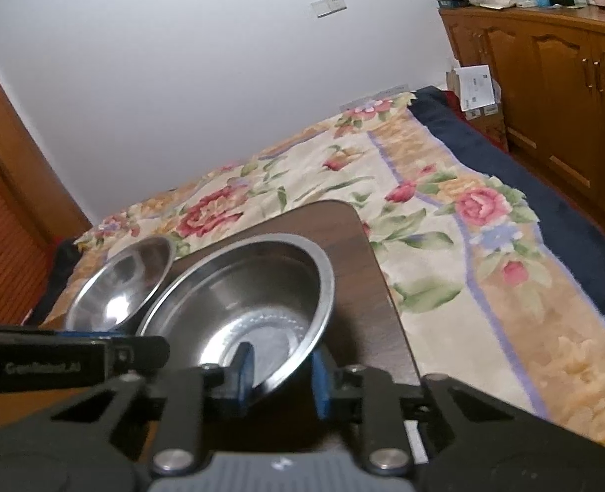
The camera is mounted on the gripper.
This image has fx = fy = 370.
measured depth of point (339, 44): 1.734 m.
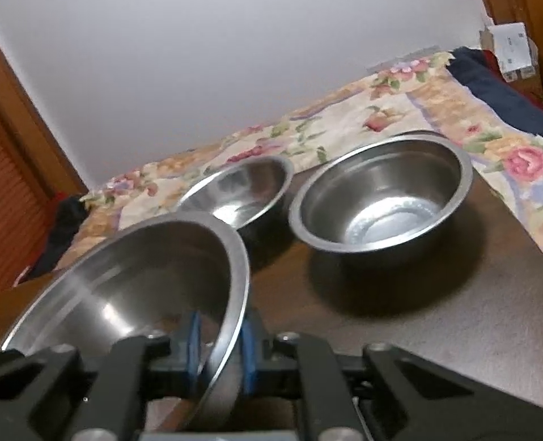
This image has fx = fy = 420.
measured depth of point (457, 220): 0.270 m.
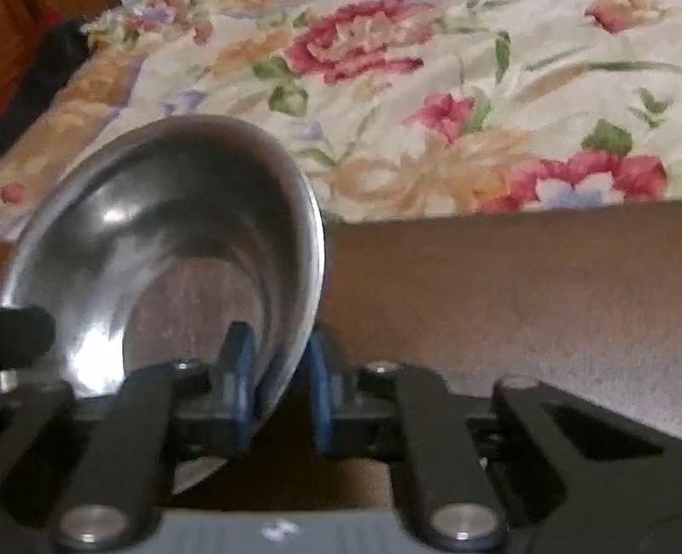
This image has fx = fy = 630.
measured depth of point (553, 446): 0.076 m.
